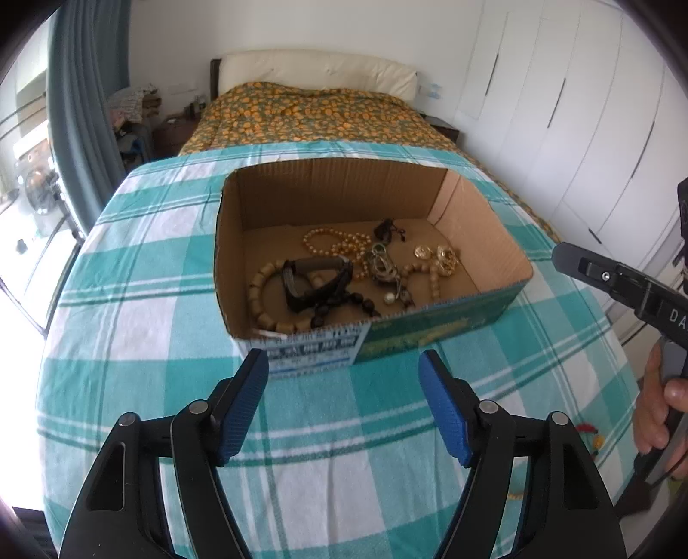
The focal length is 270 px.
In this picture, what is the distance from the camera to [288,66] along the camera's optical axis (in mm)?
1474

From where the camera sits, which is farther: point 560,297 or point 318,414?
point 560,297

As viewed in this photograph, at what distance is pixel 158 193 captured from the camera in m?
0.369

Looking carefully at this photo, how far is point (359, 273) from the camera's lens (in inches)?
11.39

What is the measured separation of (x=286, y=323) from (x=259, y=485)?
145 mm

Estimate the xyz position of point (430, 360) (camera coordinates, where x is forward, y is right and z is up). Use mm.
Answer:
(101, 36, -31)

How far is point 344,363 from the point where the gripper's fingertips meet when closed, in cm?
9.3

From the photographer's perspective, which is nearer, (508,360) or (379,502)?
(379,502)

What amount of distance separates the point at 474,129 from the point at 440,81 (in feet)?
1.972

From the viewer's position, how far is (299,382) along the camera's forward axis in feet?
0.701

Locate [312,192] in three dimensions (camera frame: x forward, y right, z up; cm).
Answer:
(30.1, -3.5, 10.9)

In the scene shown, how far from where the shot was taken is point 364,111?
1662 millimetres

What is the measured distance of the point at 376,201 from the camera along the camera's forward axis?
337 mm

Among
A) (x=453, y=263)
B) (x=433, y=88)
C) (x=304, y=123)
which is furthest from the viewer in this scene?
(x=433, y=88)

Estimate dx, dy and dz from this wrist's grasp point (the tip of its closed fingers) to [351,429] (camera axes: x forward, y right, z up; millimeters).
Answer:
(62, 8, -82)

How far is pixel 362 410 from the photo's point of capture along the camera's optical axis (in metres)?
0.204

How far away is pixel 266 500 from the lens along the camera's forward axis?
144mm

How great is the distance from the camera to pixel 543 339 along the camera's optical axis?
0.884 ft

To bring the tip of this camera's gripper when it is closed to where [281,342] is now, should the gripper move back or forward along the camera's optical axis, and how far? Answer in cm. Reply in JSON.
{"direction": "forward", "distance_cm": 2.7}

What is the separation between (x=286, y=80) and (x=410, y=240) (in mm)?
1986

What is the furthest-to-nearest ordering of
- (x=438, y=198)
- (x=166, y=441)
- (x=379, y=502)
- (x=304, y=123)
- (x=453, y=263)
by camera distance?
1. (x=304, y=123)
2. (x=438, y=198)
3. (x=453, y=263)
4. (x=379, y=502)
5. (x=166, y=441)

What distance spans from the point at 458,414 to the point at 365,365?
6.42 inches

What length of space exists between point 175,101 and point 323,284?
2416mm

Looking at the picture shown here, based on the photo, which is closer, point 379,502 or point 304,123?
point 379,502

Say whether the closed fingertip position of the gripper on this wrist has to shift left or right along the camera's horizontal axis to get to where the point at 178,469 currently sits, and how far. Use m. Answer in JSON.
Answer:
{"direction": "left", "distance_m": 0.040}

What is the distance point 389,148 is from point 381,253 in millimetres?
423

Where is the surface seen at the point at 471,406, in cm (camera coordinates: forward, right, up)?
(7.4, 4.3, -4.1)
